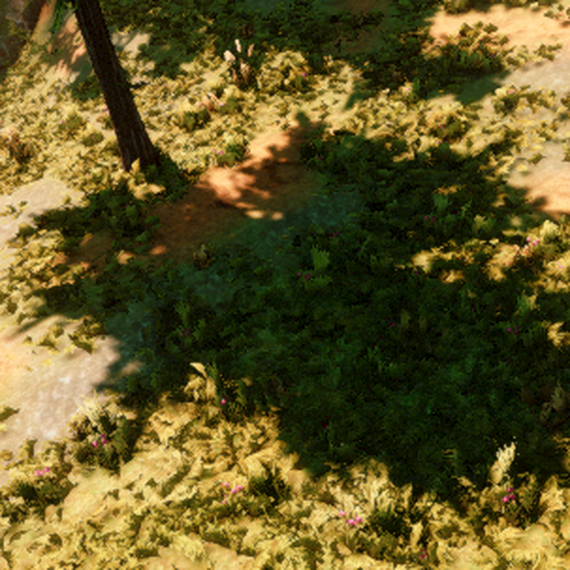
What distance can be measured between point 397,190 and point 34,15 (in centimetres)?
1483

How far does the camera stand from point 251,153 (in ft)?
38.2

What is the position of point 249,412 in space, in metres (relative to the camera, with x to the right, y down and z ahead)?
(-0.39, 1.39, 6.31)

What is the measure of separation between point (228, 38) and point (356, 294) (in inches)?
390

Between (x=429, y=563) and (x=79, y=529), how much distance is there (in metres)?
3.05

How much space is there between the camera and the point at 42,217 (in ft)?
35.0

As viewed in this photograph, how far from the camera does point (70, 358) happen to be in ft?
24.0

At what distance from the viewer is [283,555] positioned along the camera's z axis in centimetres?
470

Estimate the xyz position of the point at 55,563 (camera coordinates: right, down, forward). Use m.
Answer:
(-1.95, 2.36, 4.73)

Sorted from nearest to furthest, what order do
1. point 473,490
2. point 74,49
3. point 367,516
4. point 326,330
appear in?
point 367,516 < point 473,490 < point 326,330 < point 74,49

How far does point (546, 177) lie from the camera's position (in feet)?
31.5

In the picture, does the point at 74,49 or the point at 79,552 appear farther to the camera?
the point at 74,49

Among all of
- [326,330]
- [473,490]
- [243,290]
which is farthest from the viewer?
[243,290]

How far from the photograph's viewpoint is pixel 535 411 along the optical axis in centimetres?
592

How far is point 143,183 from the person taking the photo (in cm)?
1124

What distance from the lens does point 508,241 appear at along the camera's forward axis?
8.57 m

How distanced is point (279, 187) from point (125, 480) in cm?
622

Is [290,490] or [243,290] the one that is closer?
[290,490]

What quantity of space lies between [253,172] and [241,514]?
7115mm

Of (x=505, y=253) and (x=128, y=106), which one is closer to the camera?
(x=505, y=253)

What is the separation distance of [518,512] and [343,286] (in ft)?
12.8

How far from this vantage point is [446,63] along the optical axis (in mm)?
12035

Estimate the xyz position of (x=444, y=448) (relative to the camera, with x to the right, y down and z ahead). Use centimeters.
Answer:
(152, 158, 561)
